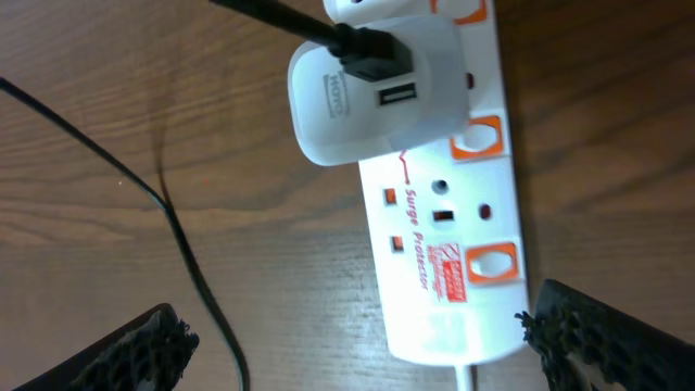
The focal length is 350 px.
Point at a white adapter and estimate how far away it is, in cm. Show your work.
Location: (361, 120)
Edges: (291, 109), (464, 68)
Apparent size = sqrt((464 - 291)**2 + (109 - 68)**2) = 178 px
Real size ~ 6.5 cm
Distance = focal length * real size / apparent size = 350 * 6.5 / 178 = 12.8 cm
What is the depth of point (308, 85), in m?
0.134
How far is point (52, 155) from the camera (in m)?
0.291
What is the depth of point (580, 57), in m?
0.148
